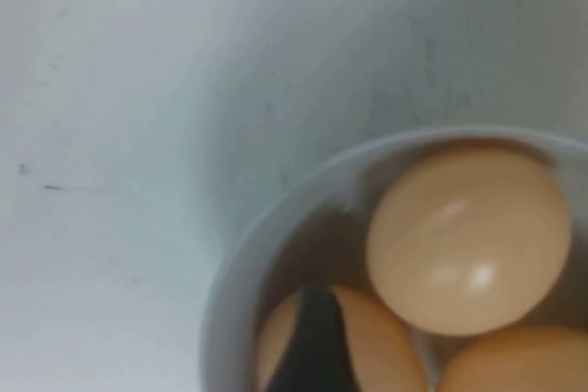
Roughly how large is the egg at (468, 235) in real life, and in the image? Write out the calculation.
True size ≈ 4.6 cm
Edges: (468, 146), (468, 334)
Size in the image = 334 - 146 = 188 px
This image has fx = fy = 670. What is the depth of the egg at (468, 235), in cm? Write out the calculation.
Distance from the camera = focal length · true size / size in the image = 670 · 4.6 / 188 = 16.4 cm
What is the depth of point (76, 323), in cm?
23.6
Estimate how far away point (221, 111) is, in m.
0.214
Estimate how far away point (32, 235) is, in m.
0.236
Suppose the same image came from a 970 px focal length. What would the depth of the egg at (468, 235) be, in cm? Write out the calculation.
Distance from the camera = focal length · true size / size in the image = 970 · 4.6 / 188 = 23.7 cm
